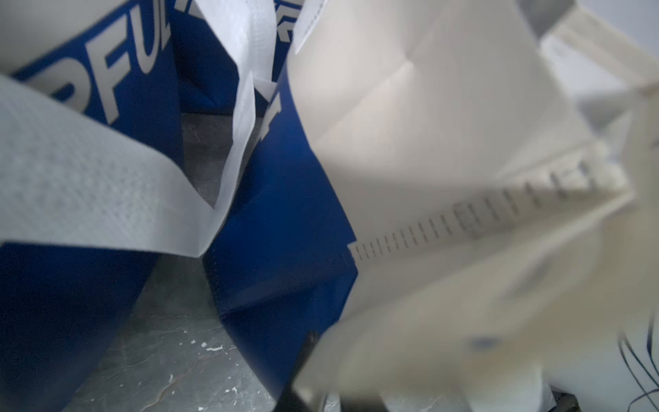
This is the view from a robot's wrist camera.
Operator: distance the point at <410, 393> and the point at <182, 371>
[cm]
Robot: 21.8 cm.
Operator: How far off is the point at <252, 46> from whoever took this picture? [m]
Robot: 0.120 m.
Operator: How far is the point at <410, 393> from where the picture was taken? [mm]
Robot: 61 mm.
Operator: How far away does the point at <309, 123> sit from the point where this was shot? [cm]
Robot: 8.9 cm.
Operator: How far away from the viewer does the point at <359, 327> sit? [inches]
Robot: 2.7 in.
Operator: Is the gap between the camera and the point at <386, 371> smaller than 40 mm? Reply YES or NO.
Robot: NO.
